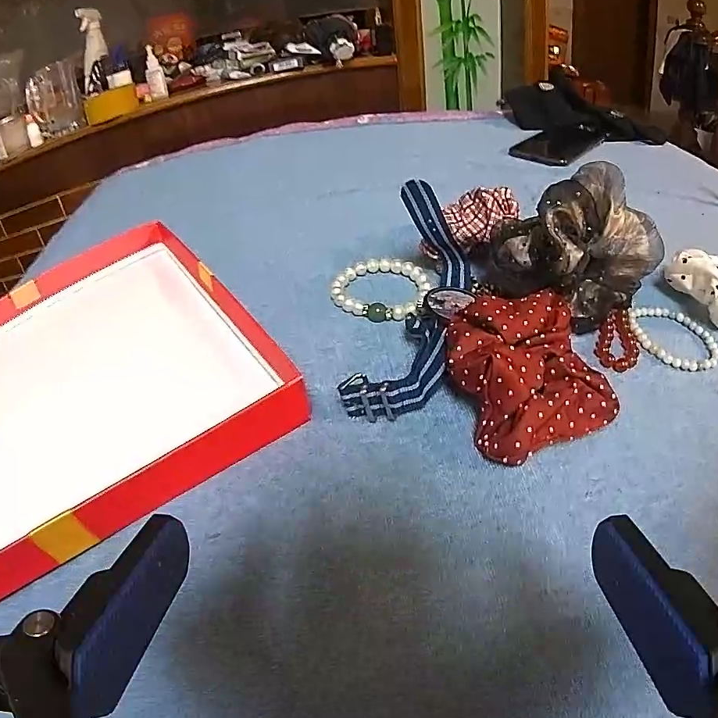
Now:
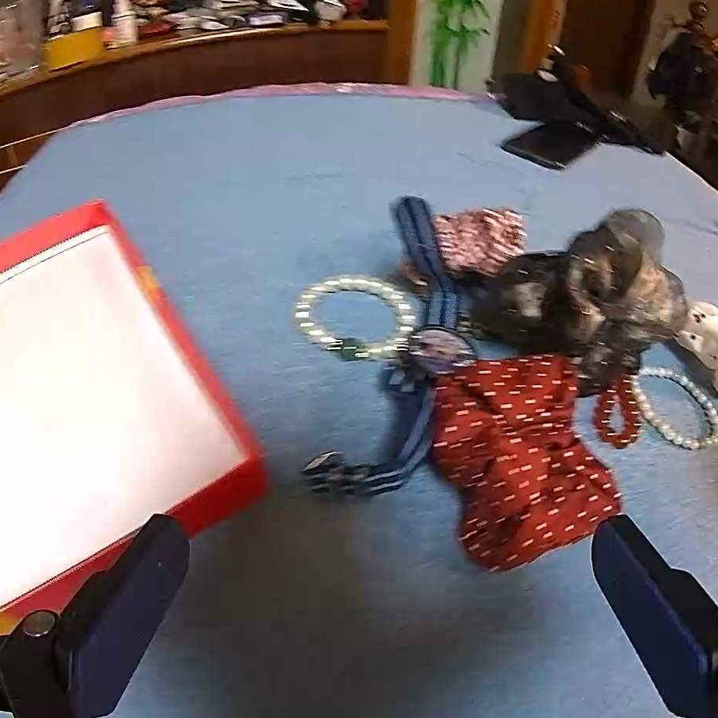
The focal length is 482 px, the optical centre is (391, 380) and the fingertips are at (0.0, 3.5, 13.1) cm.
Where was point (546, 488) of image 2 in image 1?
[545, 387]
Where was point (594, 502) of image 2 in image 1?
[591, 399]
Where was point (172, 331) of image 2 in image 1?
[227, 306]
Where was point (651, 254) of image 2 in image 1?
[617, 196]
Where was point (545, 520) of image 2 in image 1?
[544, 410]
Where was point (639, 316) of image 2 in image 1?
[618, 251]
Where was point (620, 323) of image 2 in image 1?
[603, 260]
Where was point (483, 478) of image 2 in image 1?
[485, 379]
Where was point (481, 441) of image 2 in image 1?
[482, 352]
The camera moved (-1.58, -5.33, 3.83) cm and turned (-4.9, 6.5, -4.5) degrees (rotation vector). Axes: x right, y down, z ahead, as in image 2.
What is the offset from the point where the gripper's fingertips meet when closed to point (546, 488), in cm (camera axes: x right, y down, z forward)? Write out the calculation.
Same point in image 1: (545, 387)
Lens distortion: small
Corrected for the turn = (545, 387) rotated by (4.9, -6.5, 4.5) degrees = (487, 356)
Shift in y = 356 − 488 = -132 px
Pixels from centre = 356 − 380 = -24 px
Depth = (focal length × move down − pixels from centre × move ahead) / shift = (482 × (-5.33) − (-24) × 3.83) / (-132) = (-2569.06 − (-91.92)) / (-132) = -2477.14 / (-132) = 18.8 cm
Right of the camera ≈ 6.4 cm
Down from the camera ≈ 4.5 cm
From the fingertips = (right, down, depth) − fingertips = (6.4, 4.5, 18.8) − (0.0, 3.5, 13.1) = (6.4, 1.0, 5.7) cm
Between the fingers? no
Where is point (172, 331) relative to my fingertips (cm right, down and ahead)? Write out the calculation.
Same point in image 1: (227, 306)
Lens distortion: large, but it has little effect on this depth
Corrected for the turn = (227, 306) rotated by (4.9, -6.5, 4.5) degrees = (168, 243)
Shift in y = 243 − 331 = -88 px
Pixels from centre = 243 − 380 = -137 px
Depth = (focal length × move down − pixels from centre × move ahead) / shift = (482 × (-5.33) − (-137) × 3.83) / (-88) = (-2569.06 − (-524.71)) / (-88) = -2044.35 / (-88) = 23.2 cm
Right of the camera ≈ -11.4 cm
Down from the camera ≈ -2.5 cm
From the fingertips = (right, down, depth) − fingertips = (-11.4, -2.5, 23.2) − (0.0, 3.5, 13.1) = (-11.4, -6.0, 10.1) cm
Between the fingers? no
